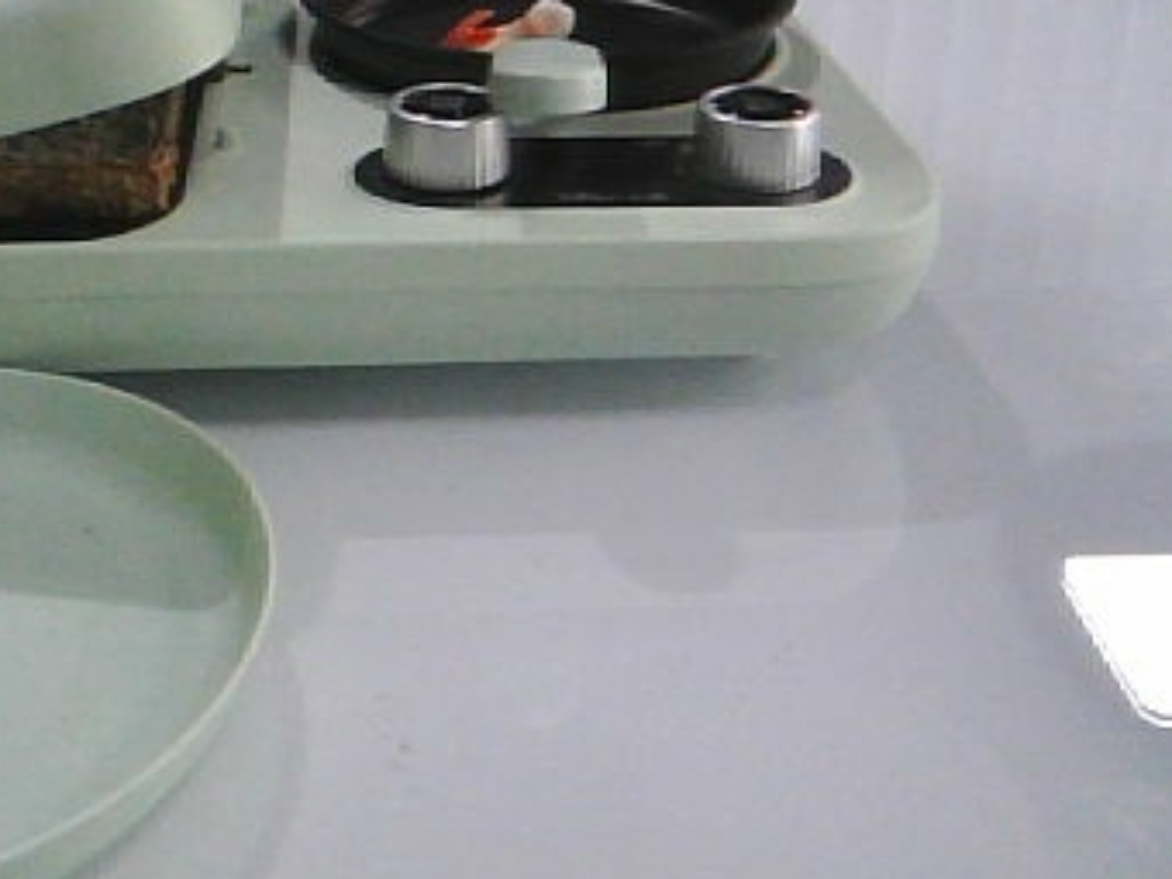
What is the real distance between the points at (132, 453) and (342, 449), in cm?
6.0
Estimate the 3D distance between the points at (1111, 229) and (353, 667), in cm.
34.3
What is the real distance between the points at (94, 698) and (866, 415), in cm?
22.8
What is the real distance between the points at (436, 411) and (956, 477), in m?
0.137
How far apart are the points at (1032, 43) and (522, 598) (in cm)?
48.0
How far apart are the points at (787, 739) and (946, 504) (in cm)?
10.4
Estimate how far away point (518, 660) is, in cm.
37.1
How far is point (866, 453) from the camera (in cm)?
44.6
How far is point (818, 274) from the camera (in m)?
0.427
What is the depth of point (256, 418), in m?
0.467
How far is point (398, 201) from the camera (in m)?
0.445
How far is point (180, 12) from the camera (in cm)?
40.5
